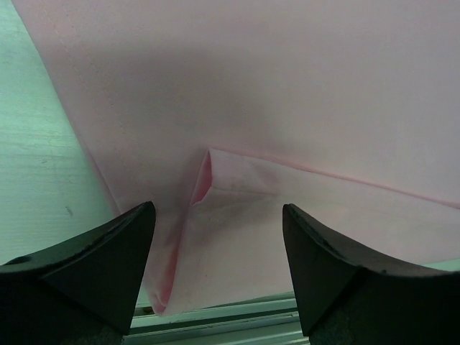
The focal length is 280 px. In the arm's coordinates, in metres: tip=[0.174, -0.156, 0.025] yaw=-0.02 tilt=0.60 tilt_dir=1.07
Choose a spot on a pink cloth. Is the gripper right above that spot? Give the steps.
Pink cloth: at (342, 89)
Spot straight below the gripper: (216, 203)
Gap right in the picture ≈ 0.073 m
Gap up in the picture ≈ 0.058 m
Picture right, in the arm's axes = (cos(yaw), sin(yaw)) = (cos(-0.02), sin(-0.02)) = (1.000, -0.020)
Picture up, in the arm's axes = (-sin(yaw), cos(yaw)) = (0.020, 1.000)
Move = gap right × picture right + gap up × picture up = 0.073 × (1.000, -0.020) + 0.058 × (0.020, 1.000) = (0.074, 0.057) m
Target = tip + move = (0.174, -0.156) + (0.074, 0.057) = (0.248, -0.099) m
Distance to move = √(0.074² + 0.057²) = 0.093 m
Lined up (within 0.02 m)? 0.093 ≥ 0.02, so no
